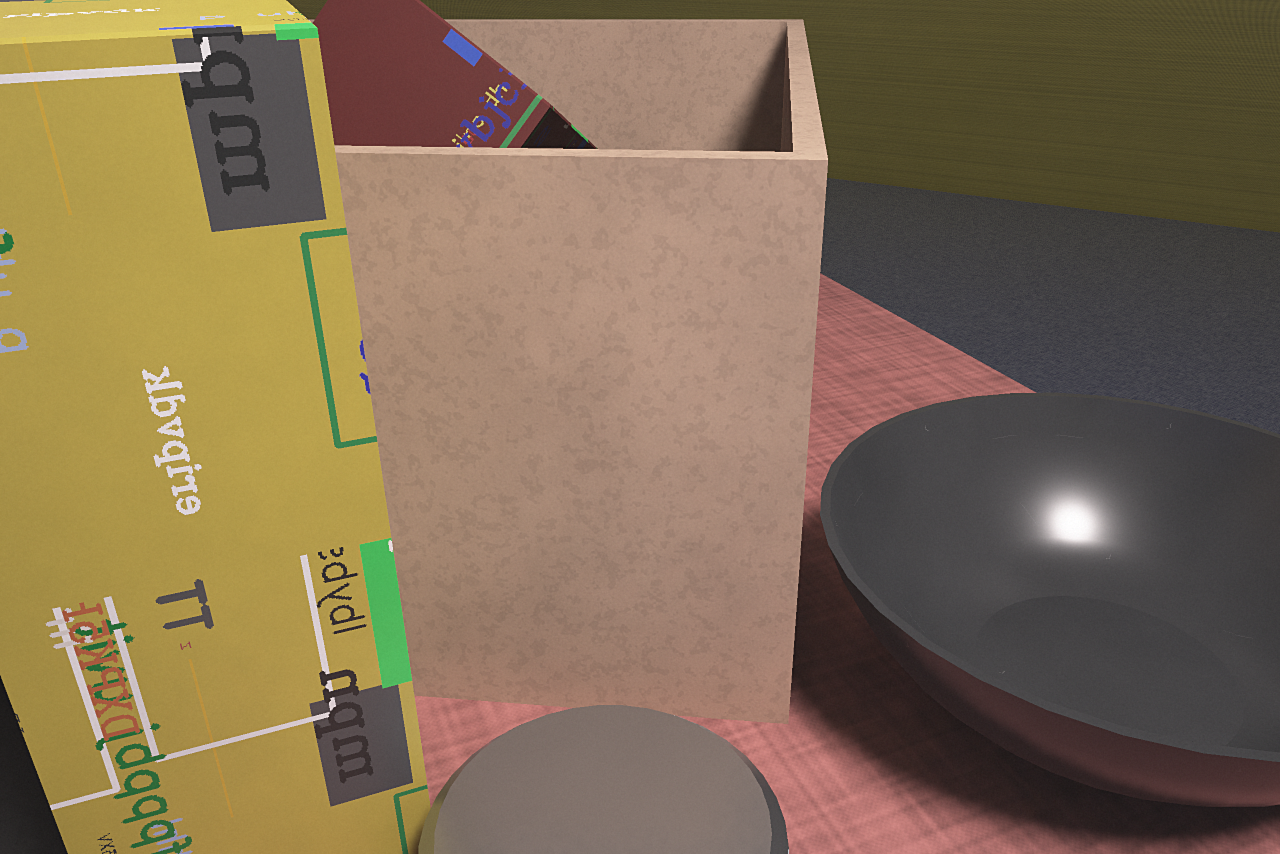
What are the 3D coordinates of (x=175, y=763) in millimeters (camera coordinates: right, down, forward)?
(-99, 72, 220)

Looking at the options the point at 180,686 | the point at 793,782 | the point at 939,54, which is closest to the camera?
the point at 180,686

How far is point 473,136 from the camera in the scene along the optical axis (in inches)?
12.04

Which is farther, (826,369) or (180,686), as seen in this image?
(826,369)

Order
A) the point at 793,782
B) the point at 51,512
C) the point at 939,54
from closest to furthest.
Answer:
the point at 51,512
the point at 793,782
the point at 939,54

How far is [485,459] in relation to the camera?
28.3 cm

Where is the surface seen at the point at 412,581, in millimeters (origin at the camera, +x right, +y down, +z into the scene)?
(-67, 46, 306)

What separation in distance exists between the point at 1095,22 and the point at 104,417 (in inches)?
130.84

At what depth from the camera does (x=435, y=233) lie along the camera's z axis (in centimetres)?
25.5

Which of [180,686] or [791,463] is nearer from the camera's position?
[180,686]

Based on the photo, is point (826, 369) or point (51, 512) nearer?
point (51, 512)

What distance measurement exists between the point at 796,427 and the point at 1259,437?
193mm

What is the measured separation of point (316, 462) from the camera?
0.203 m

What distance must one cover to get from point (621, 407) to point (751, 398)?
3.4 cm

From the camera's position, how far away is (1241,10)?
2.777 m

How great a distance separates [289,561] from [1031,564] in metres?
0.268

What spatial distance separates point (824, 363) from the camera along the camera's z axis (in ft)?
1.817

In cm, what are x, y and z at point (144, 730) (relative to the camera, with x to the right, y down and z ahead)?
(-10.2, 6.3, 21.4)

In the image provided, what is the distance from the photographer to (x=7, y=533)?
18.6 cm

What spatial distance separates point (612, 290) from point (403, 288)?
0.177 ft

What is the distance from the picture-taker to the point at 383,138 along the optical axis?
308mm

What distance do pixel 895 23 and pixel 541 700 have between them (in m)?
3.331

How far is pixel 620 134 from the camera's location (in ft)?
1.733
